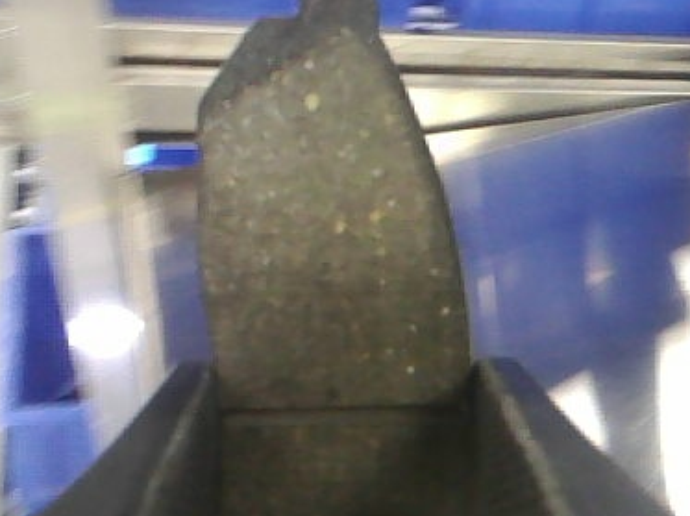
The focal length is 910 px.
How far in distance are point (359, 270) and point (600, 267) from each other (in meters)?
0.477

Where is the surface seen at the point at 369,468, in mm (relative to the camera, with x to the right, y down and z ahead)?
(3, 27, 122)

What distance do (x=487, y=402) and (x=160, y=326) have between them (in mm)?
427

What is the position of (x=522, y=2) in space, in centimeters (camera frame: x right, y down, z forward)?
(15.8, -22.7, 80.0)

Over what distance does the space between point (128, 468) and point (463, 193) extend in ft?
1.861

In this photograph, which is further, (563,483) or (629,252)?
(629,252)

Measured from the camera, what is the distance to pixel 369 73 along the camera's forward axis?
0.398ft

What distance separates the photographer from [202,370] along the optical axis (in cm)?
12.0

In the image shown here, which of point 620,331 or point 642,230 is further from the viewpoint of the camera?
point 642,230

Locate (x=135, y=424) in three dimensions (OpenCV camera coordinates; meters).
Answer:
(-0.024, 0.019, 0.106)

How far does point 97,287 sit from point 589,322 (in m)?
0.376

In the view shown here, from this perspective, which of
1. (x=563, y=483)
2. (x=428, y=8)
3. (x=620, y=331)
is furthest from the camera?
(x=428, y=8)

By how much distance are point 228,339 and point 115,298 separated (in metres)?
0.614

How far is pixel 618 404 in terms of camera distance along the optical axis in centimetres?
46.6

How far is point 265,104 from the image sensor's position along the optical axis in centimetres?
12.0

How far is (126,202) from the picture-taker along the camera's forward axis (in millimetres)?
644

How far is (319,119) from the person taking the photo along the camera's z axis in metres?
0.120

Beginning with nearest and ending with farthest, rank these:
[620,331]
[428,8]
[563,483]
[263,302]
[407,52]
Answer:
[563,483]
[263,302]
[620,331]
[407,52]
[428,8]

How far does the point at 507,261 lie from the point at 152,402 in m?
0.478

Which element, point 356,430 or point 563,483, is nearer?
point 563,483

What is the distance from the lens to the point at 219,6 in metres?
0.767

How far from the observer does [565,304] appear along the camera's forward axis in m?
0.536

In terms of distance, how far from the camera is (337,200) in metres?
0.119
